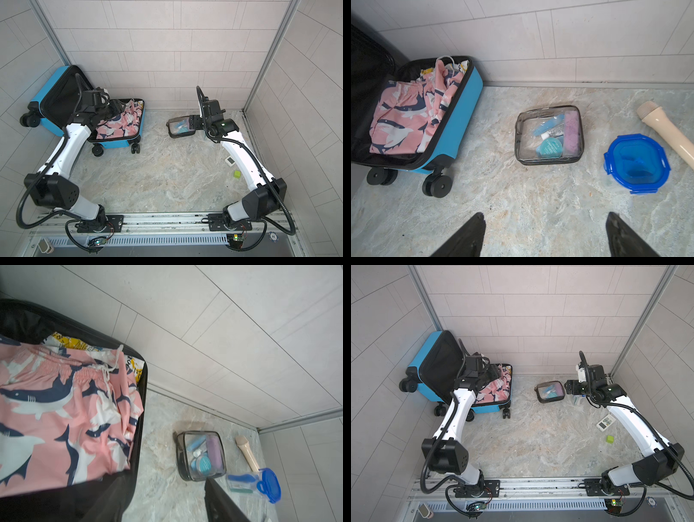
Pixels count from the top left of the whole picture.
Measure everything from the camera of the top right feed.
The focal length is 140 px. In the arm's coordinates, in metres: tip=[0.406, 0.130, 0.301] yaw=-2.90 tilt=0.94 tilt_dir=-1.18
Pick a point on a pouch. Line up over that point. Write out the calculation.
Pouch: at (548, 135)
Where the gripper would land: (565, 215)
Error right in the picture ≈ -0.033 m
Error up in the picture ≈ 0.200 m
Picture right, in the arm's axes = (cos(yaw), sin(yaw)) = (cos(-2.90), sin(-2.90)) = (-0.971, -0.239)
Picture up, in the arm's axes = (-sin(yaw), cos(yaw)) = (0.239, -0.971)
Move = error right × picture right + error up × picture up = -0.033 × (-0.971, -0.239) + 0.200 × (0.239, -0.971) = (0.080, -0.186) m
New position = tip + move = (0.406, 0.130) + (0.080, -0.186) = (0.486, -0.056) m
Length of the move = √(0.080² + (-0.186)²) = 0.202 m
Lined up before the move (within 0.02 m)? 0.202 ≥ 0.02, so no
